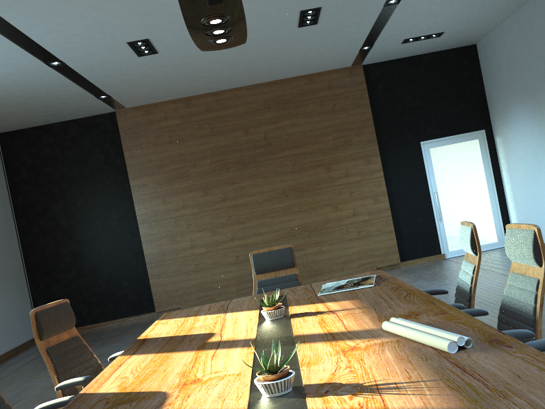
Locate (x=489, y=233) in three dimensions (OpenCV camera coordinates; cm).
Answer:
(396, 53, 1091)

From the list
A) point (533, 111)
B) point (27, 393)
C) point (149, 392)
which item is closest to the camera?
point (149, 392)

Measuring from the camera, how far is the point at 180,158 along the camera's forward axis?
35.4 feet

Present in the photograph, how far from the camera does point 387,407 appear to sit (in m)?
1.75

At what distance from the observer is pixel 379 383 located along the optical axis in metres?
1.99

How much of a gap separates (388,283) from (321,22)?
4.78 meters

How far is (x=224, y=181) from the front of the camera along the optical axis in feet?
35.4

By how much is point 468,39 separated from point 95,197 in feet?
23.2

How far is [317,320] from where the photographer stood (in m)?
3.30

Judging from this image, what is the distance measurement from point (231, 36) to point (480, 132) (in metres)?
8.18

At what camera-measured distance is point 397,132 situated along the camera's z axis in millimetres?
10905

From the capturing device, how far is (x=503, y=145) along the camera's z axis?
34.6 feet

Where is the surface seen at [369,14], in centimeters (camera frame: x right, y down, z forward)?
(127, -247, 795)

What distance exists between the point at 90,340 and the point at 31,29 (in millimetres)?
5214

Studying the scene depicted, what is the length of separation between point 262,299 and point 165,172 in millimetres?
6608

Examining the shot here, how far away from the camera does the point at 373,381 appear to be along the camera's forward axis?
6.62 feet

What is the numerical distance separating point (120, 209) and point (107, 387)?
8406mm

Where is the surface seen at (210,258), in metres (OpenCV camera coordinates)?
(-1.09, 0.95, 10.77)

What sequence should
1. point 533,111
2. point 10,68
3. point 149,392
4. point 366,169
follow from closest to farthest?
point 149,392
point 10,68
point 533,111
point 366,169

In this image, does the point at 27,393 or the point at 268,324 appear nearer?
the point at 268,324

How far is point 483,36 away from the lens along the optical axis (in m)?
10.5

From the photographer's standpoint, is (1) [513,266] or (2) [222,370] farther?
(1) [513,266]

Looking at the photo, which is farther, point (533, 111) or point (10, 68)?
point (533, 111)
